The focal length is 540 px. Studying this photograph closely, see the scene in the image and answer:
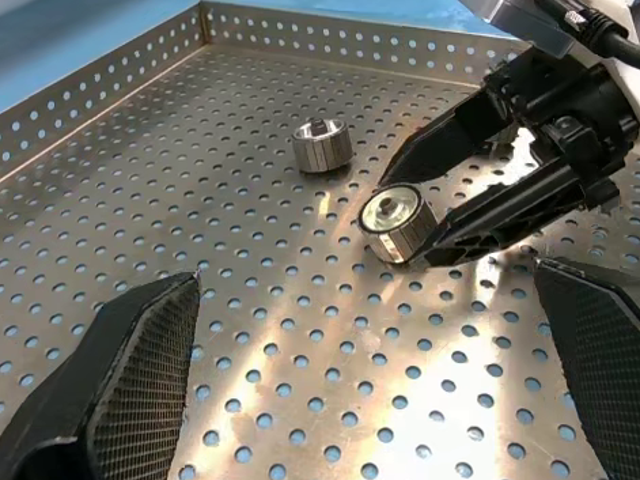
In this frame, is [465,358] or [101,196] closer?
[465,358]

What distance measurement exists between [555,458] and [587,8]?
0.156 metres

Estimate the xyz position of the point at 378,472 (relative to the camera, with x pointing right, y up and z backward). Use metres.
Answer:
(0.020, -0.080, -0.187)

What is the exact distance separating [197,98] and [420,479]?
0.295m

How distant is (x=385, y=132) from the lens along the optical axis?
1.099ft

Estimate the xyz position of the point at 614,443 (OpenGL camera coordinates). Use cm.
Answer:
(4.4, -3.0, -8.0)

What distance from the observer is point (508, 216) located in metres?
0.218

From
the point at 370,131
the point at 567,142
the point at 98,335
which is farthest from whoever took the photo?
the point at 370,131

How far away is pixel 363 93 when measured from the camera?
374 mm

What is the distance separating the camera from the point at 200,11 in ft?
1.458

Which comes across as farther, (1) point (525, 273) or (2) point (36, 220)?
(2) point (36, 220)

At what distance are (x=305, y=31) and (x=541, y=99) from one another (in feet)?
0.808

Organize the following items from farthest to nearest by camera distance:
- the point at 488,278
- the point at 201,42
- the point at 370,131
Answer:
the point at 201,42 → the point at 370,131 → the point at 488,278

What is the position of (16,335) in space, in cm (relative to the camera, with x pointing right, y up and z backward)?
(-13.4, -4.2, -23.5)

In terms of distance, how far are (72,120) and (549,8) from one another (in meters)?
0.304

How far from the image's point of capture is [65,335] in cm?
23.4

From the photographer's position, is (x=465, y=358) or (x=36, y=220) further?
(x=36, y=220)

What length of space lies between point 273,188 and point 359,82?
136mm

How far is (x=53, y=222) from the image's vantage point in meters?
0.285

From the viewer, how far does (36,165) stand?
0.324 meters

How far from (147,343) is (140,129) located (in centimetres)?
30.0

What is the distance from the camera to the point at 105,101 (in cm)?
37.3

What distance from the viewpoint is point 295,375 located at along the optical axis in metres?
0.214
